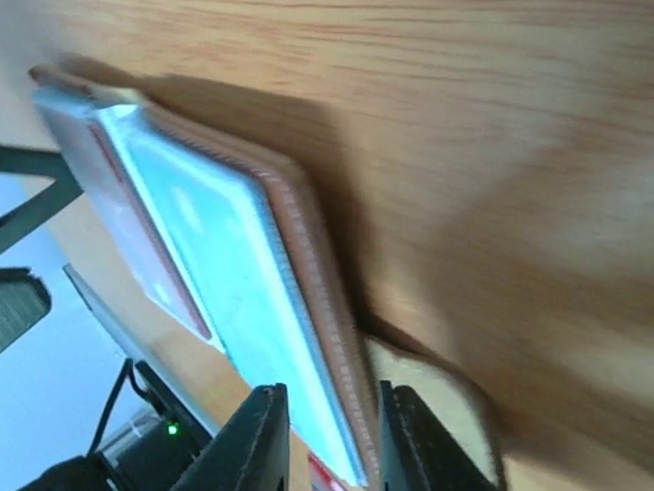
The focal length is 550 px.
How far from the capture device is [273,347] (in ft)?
0.416

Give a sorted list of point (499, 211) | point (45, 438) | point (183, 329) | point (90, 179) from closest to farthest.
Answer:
point (499, 211) < point (90, 179) < point (183, 329) < point (45, 438)

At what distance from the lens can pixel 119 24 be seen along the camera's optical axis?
123 mm

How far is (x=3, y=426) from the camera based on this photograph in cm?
71.6

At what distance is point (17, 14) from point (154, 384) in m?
0.405

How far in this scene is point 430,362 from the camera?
100 mm

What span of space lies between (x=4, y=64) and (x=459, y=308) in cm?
26.8

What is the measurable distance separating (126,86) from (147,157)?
0.110ft

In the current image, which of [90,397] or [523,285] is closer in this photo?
[523,285]

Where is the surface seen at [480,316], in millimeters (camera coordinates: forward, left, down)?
(82, -23, 11)

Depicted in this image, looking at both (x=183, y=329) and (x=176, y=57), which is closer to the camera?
(x=176, y=57)

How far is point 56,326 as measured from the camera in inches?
28.31

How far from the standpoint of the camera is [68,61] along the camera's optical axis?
0.173 m

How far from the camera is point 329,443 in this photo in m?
0.134

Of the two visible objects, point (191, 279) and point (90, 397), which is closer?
point (191, 279)

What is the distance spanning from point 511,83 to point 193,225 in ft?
0.282

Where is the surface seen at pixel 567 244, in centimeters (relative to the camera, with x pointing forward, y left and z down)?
(6.1, -2.7, 0.0)

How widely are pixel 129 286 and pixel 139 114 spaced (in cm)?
25.2

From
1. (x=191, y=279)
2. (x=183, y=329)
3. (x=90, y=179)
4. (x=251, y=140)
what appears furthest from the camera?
(x=183, y=329)

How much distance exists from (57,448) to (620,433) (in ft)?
2.840

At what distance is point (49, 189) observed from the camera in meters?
0.241

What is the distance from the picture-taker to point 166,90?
12.5cm

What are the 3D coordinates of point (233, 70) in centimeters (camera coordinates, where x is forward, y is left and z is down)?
(9.6, 1.7, -3.1)
